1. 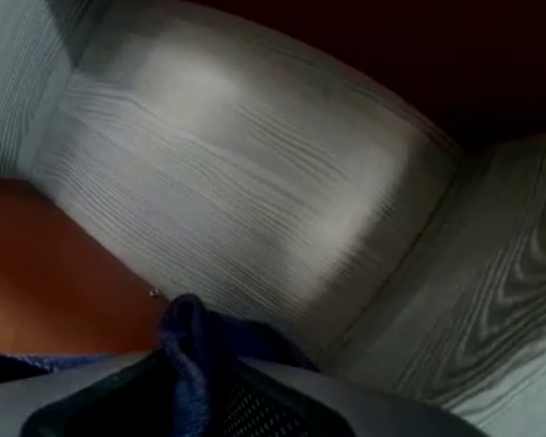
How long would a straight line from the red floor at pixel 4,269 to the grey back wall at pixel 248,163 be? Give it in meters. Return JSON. {"answer_m": 0.161}
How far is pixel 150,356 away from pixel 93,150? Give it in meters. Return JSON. {"answer_m": 0.166}
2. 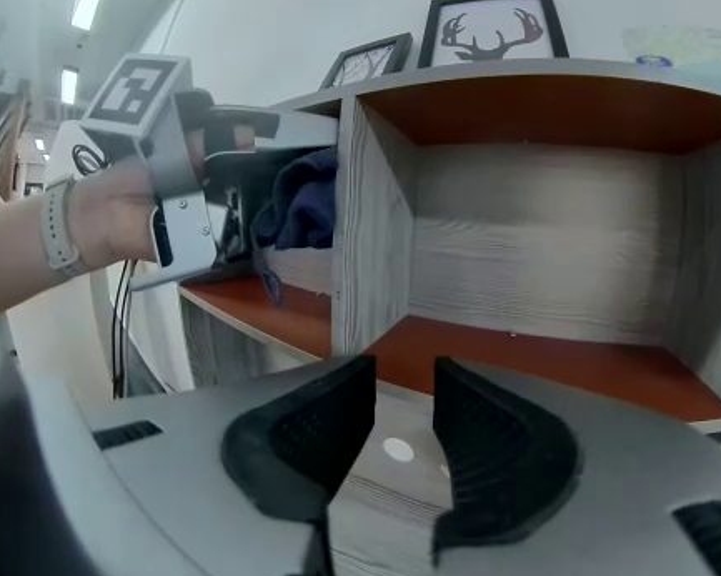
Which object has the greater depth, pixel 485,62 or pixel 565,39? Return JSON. {"answer": "pixel 565,39"}
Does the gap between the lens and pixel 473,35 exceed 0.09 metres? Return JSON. {"answer": true}
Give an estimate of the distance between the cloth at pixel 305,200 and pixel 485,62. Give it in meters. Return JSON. {"answer_m": 0.142}
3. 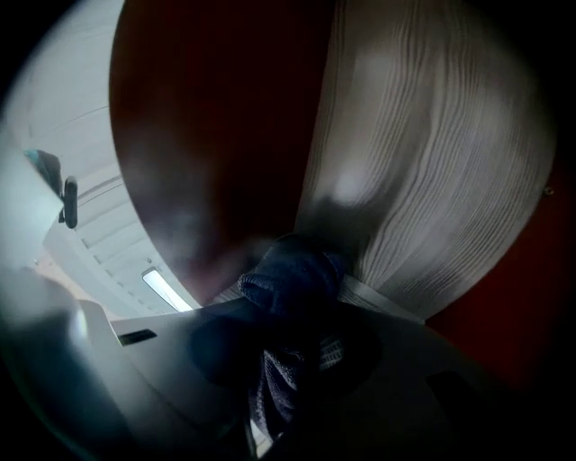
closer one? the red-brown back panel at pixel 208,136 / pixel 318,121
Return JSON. {"answer": "red-brown back panel at pixel 208,136"}
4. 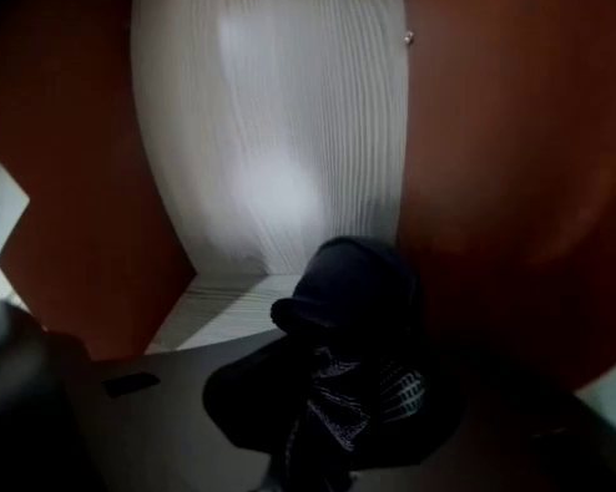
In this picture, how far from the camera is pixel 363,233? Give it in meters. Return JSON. {"answer_m": 0.147}
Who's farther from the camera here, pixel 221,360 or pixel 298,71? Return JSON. {"answer": "pixel 221,360"}
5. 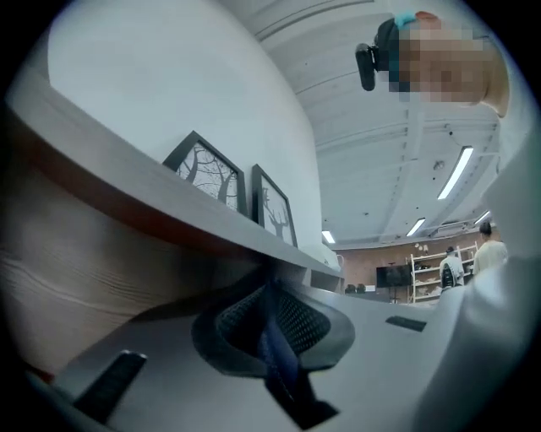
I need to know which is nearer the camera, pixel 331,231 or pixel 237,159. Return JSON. {"answer": "pixel 237,159"}
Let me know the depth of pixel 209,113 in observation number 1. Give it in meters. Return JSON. {"answer_m": 0.158}
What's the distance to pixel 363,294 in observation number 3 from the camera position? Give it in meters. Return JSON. {"answer_m": 0.128}
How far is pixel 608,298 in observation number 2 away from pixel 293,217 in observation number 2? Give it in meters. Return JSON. {"answer_m": 0.294}
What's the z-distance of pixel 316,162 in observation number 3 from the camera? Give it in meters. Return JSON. {"answer_m": 0.120}
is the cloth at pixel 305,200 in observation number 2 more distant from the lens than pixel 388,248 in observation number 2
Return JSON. {"answer": false}
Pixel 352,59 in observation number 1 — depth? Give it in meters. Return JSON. {"answer_m": 0.145}
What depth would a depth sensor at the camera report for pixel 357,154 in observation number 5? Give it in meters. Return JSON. {"answer_m": 1.451}
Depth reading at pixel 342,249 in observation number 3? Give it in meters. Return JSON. {"answer_m": 0.142}
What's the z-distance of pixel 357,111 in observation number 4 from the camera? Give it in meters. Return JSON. {"answer_m": 0.097}
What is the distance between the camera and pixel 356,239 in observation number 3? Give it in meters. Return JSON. {"answer_m": 0.127}
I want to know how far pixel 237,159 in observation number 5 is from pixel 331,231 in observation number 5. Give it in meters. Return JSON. {"answer_m": 3.833}
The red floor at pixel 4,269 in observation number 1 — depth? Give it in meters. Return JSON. {"answer_m": 0.077}
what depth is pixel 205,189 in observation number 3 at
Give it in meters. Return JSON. {"answer_m": 0.063}
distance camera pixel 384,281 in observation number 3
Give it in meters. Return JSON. {"answer_m": 0.121}
